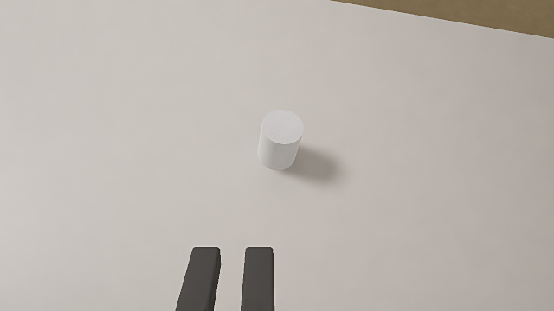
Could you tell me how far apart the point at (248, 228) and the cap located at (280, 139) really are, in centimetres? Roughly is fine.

I get 6 centimetres.

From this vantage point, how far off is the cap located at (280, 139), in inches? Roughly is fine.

Roughly 9 inches.

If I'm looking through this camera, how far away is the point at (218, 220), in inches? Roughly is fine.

About 9 inches from the camera.

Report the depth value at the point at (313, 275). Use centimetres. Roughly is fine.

Looks like 23 centimetres.

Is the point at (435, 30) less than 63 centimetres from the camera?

Yes

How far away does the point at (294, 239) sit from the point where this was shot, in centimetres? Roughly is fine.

Its depth is about 24 centimetres.

